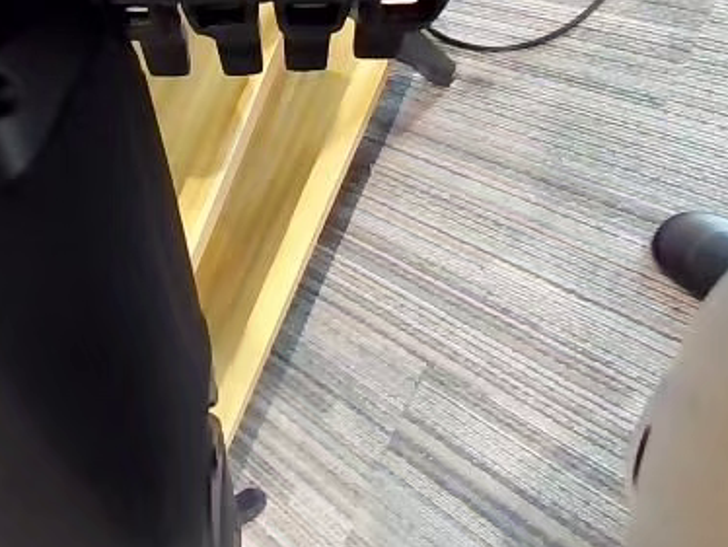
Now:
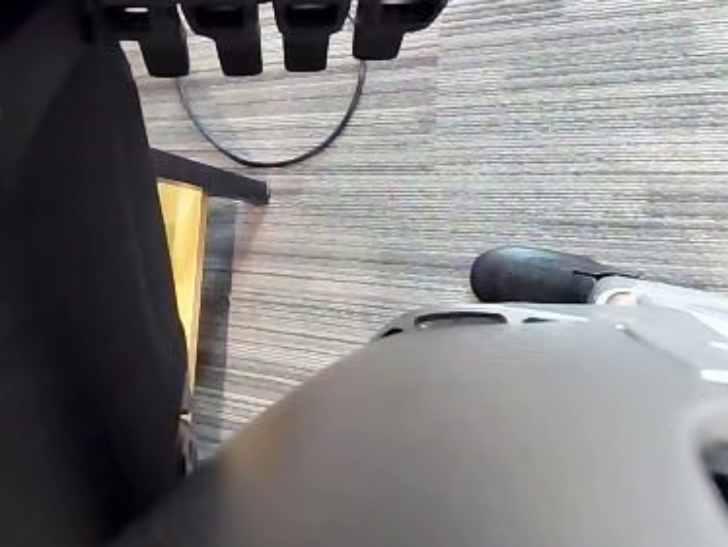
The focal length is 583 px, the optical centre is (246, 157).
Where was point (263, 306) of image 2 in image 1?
[405, 189]
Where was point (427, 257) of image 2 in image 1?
[611, 197]
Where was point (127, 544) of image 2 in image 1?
moved
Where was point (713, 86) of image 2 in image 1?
out of view
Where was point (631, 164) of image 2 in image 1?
out of view
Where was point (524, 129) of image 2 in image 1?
out of view
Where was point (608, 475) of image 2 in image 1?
out of view
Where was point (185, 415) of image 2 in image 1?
on the gripper
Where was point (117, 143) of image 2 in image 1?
on the gripper
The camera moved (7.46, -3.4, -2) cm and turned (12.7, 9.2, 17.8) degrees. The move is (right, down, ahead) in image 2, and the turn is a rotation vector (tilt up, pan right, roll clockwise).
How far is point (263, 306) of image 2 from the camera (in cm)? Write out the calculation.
Match in image 1: (405, 189)
Lens distortion: small
Corrected for the turn = (405, 189) rotated by (-12.7, -9.2, -17.8) degrees = (334, 281)
Parallax in x = 334 - 263 = 71 px
Pixels from centre = 334 - 246 = 88 px
Depth = (focal length * move right - pixels from centre * move ahead) / parallax = (583 * 7.46 - 88 * (-2)) / 71 = (4349.18 - (-176)) / 71 = 4525.18 / 71 = 63.7 cm
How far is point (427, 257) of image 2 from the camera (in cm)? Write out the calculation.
Match in image 1: (611, 197)
Lens distortion: small
Corrected for the turn = (611, 197) rotated by (-12.7, -9.2, -17.8) degrees = (512, 226)
Parallax in x = 512 - 427 = 85 px
Pixels from centre = 512 - 246 = 266 px
Depth = (focal length * move right - pixels from centre * move ahead) / parallax = (583 * 7.46 - 266 * (-2)) / 85 = (4349.18 - (-532)) / 85 = 4881.18 / 85 = 57.4 cm
